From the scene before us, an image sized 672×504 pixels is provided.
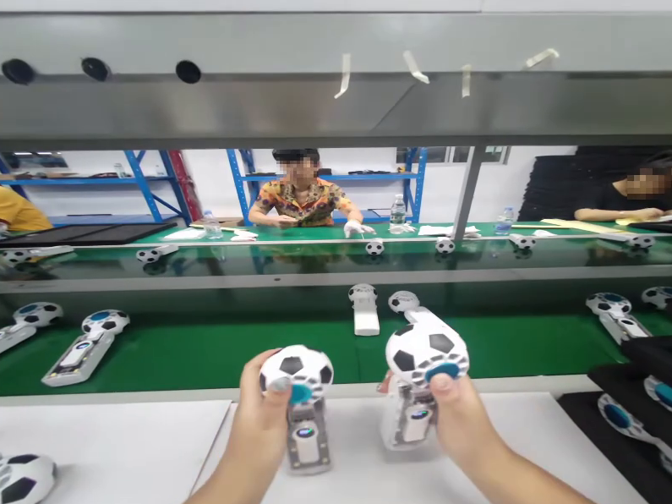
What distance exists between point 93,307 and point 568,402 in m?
1.404

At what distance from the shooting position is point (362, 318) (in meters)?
0.503

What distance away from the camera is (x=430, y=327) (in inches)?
8.04

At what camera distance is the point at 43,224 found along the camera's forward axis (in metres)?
1.676

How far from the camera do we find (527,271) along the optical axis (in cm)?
72.3

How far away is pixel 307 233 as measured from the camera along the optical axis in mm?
1412

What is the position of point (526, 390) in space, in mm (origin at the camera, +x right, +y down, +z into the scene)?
(259, 249, 334)

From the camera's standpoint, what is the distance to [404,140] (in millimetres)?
1240

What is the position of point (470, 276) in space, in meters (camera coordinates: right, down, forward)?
(0.495, 0.120, 0.946)

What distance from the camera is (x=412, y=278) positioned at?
3.706 feet

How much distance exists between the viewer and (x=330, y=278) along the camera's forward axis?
54.03 inches

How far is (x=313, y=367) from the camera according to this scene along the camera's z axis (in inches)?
8.63

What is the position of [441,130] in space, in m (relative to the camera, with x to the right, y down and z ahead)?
(0.408, -0.617, 1.034)
